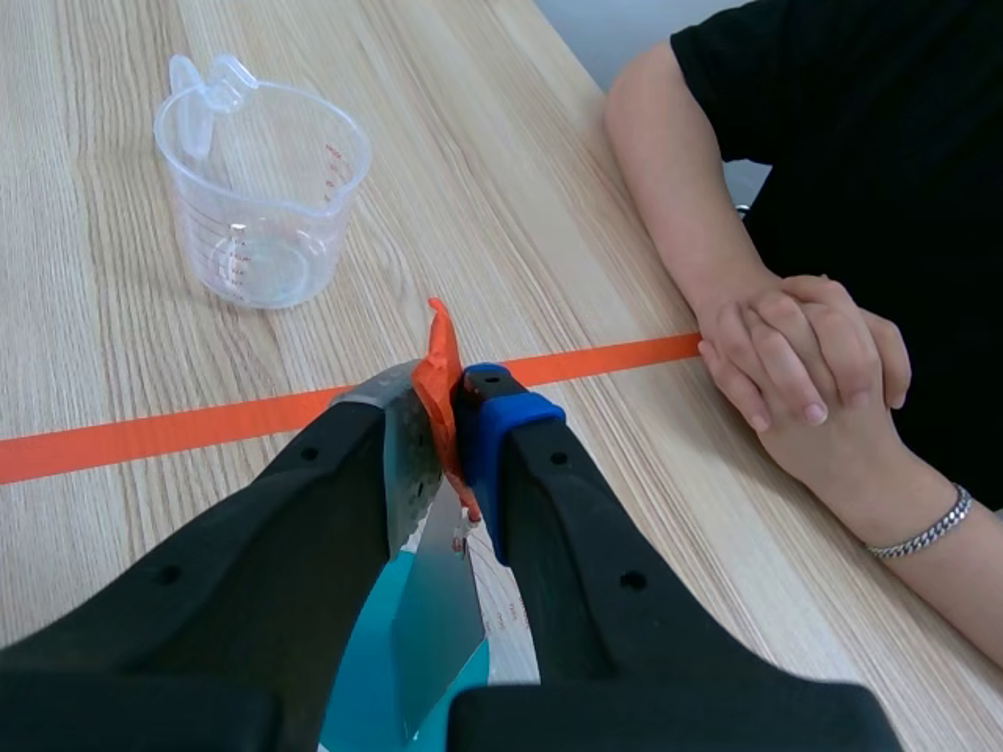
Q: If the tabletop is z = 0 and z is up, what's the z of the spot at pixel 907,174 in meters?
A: Its height is 0.130 m.
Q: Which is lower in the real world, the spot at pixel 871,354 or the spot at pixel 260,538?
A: It's the spot at pixel 871,354.
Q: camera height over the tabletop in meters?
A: It's 0.275 m up.
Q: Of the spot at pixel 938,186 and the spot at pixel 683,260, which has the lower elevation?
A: It's the spot at pixel 683,260.
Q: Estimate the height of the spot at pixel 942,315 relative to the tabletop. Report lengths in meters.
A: Its height is 0.078 m.
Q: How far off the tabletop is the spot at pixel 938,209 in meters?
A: Its height is 0.127 m.
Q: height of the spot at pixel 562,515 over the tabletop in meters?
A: Its height is 0.210 m.
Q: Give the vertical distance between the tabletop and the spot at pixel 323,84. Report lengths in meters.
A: Its height is 0.000 m.
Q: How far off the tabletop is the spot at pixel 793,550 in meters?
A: It's 0.000 m up.
